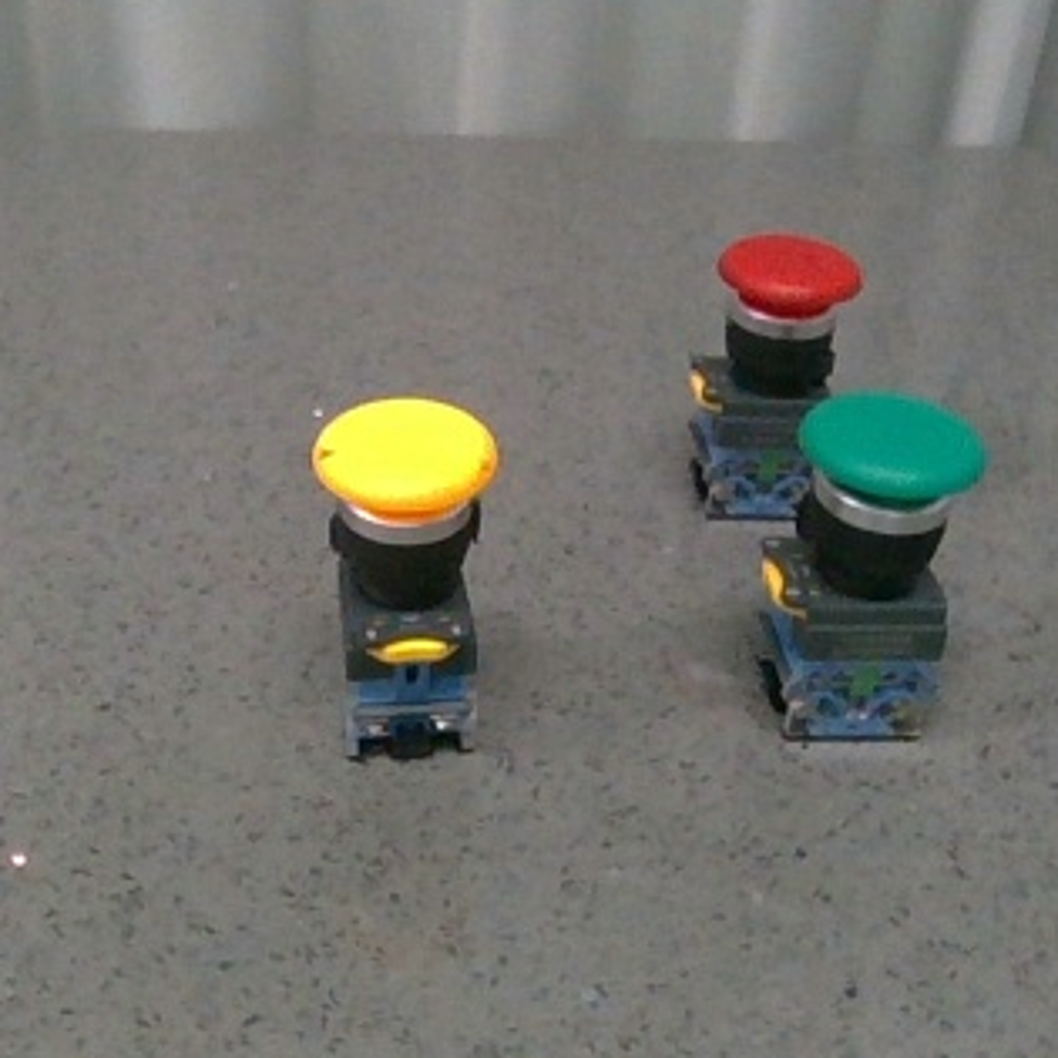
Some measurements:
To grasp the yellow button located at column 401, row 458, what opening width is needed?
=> From the image, the width of the yellow button located at column 401, row 458 is estimated at 1.5 in.
